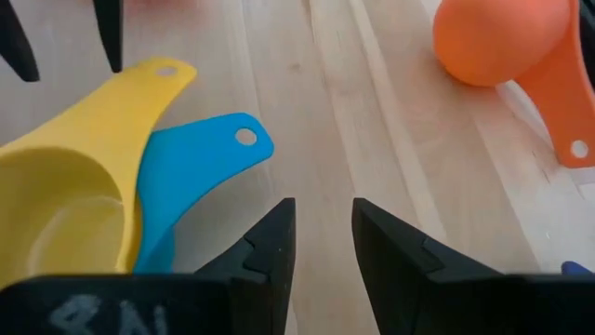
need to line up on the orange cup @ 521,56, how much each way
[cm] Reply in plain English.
Aligning the claw with the orange cup @ 521,56 in the gripper's frame takes 11.8 centimetres to the right and 5.5 centimetres up.

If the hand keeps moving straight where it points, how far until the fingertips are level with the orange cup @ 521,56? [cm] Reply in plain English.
The gripper's remaining advance to be level with the orange cup @ 521,56 is 8.6 centimetres.

